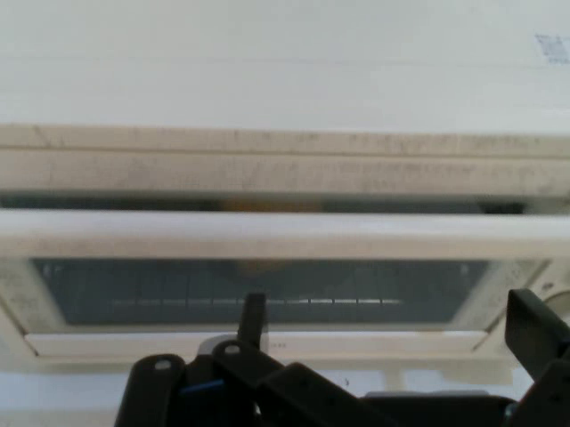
> Which has the larger distance to the camera, the surface at <305, 51> or the pale handle bar located at <285, 233>? Reply in plain English.
That's the surface at <305, 51>.
> Along the viewing direction, how far away is the surface at <443, 174>? Reply in plain English.
About 12.2 inches from the camera.
> How far into the scene is the surface at <237, 204>, counting from the camera? Reply in plain English.
Roughly 12.5 inches from the viewpoint.
> Any idea how far the pale handle bar located at <285, 233> is from the surface at <549, 173>? Reply in plain English.
Straight line: 6.6 inches.
> i need the depth for the surface at <183, 97>
Reply in plain English.
Roughly 11.5 inches.
> Find the depth of the surface at <459, 201>. Reply in plain English.
12.8 inches.
> I'm wondering how far the surface at <443, 174> is from the surface at <264, 124>. Reply in plain English.
The distance is about 4.2 inches.
> Estimate how far the surface at <237, 204> lies from the surface at <305, 51> in the physical scene. Reply in plain English.
Roughly 4.0 inches in a straight line.
